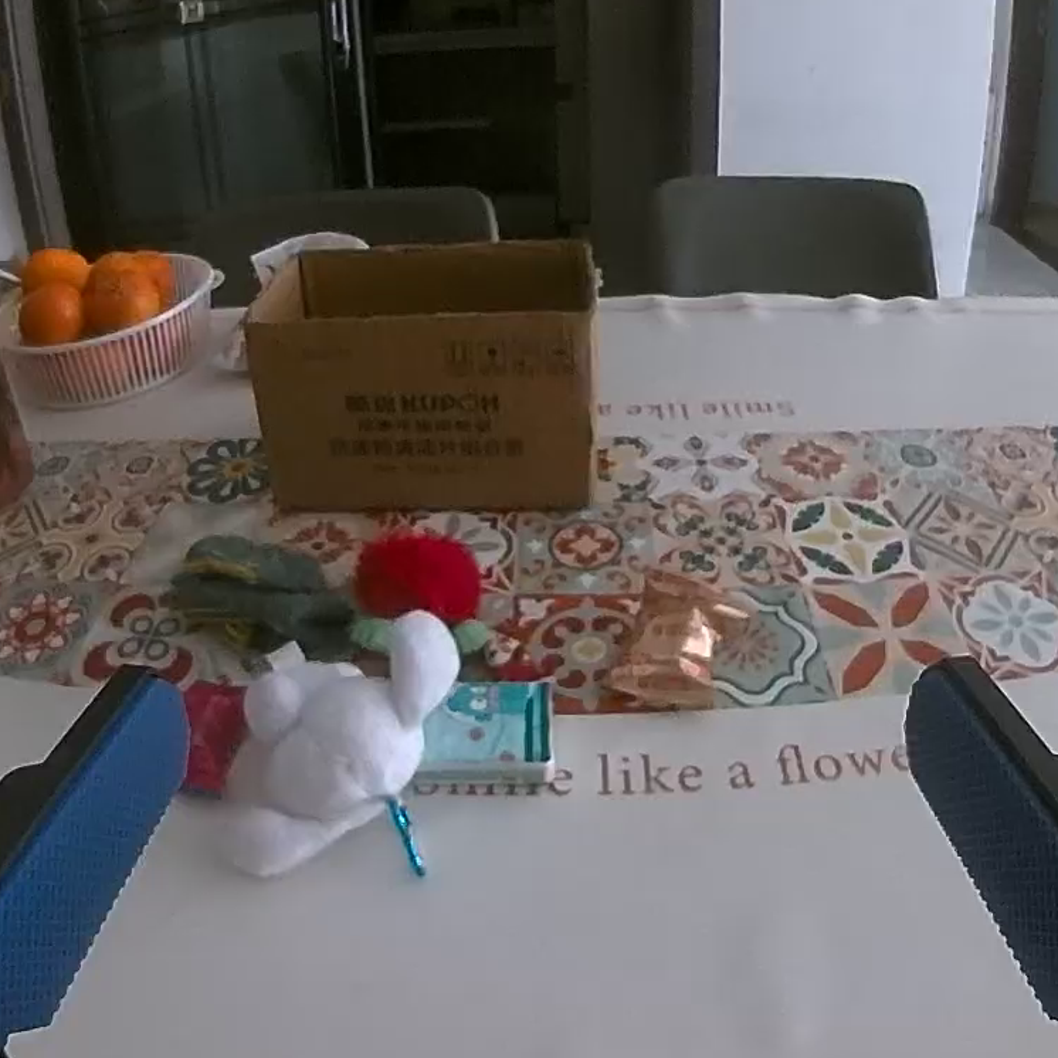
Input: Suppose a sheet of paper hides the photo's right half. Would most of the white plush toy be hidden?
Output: no
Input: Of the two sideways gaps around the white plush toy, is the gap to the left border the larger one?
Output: no
